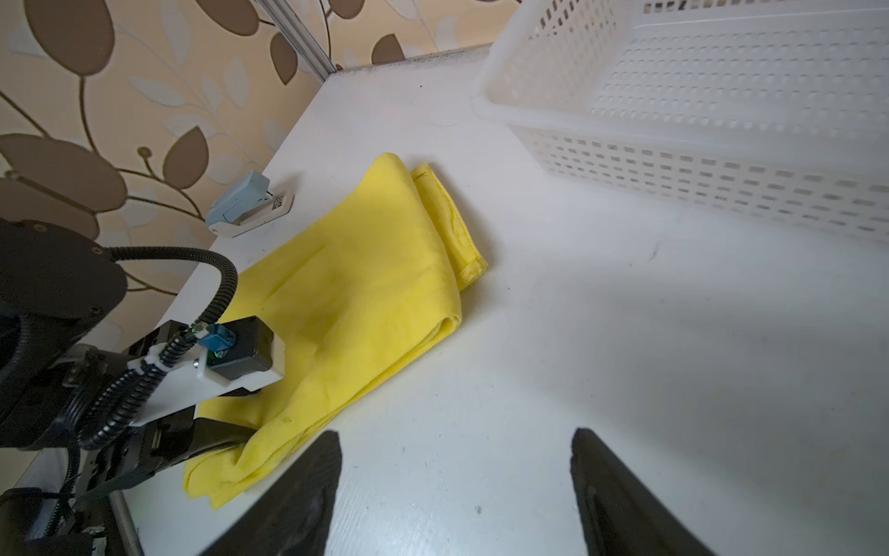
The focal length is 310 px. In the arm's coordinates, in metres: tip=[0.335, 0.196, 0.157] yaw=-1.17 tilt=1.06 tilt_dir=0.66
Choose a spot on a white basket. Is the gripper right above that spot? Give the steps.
White basket: pixel (714, 103)
Going straight down, the gripper lands at: (538, 465)
Error right in the picture ≈ 0.184 m
Error up in the picture ≈ 0.253 m
Picture right, in the arm's axes = (cos(yaw), sin(yaw)) = (cos(-1.17), sin(-1.17)) = (0.390, -0.921)
Picture up, in the arm's axes = (-sin(yaw), cos(yaw)) = (0.921, 0.390)
Move = error right × picture right + error up × picture up = 0.184 × (0.390, -0.921) + 0.253 × (0.921, 0.390) = (0.305, -0.071) m
Target = tip + move = (0.335, 0.196) + (0.305, -0.071) = (0.640, 0.125) m
Distance to move = √(0.305² + (-0.071)²) = 0.313 m
Lined up (within 0.02 m)? 0.313 ≥ 0.02, so no
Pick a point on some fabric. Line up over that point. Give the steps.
Fabric: pixel (356, 292)
Going straight down, the gripper lands at: (538, 465)
Error right in the picture ≈ -0.177 m
Error up in the picture ≈ 0.154 m
Picture right, in the arm's axes = (cos(yaw), sin(yaw)) = (cos(-1.17), sin(-1.17)) = (0.390, -0.921)
Picture up, in the arm's axes = (-sin(yaw), cos(yaw)) = (0.921, 0.390)
Move = error right × picture right + error up × picture up = -0.177 × (0.390, -0.921) + 0.154 × (0.921, 0.390) = (0.073, 0.223) m
Target = tip + move = (0.335, 0.196) + (0.073, 0.223) = (0.408, 0.419) m
Distance to move = √(0.073² + 0.223²) = 0.235 m
Lined up to begin with (within 0.02 m)? 0.235 ≥ 0.02, so no
